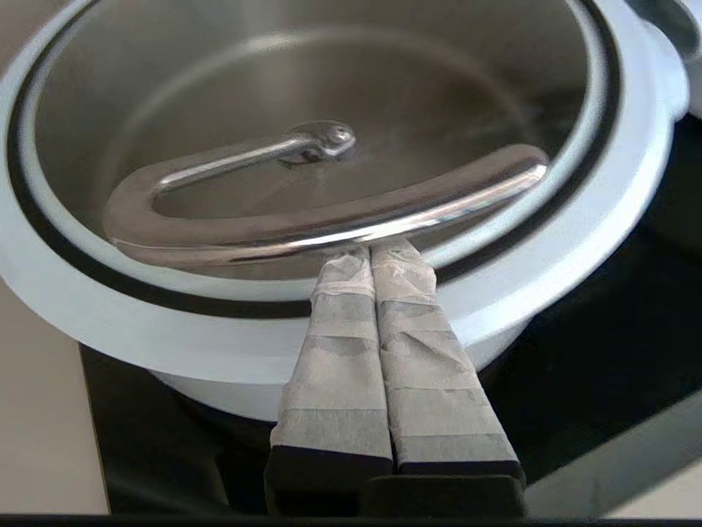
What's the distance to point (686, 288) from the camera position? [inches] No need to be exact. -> Approximately 13 inches
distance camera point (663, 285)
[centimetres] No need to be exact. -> Approximately 32 centimetres
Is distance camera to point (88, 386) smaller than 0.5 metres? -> Yes
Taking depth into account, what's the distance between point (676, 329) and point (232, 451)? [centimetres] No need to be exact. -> Approximately 28 centimetres
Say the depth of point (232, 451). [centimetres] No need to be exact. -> Approximately 27 centimetres
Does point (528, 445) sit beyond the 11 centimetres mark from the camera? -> Yes
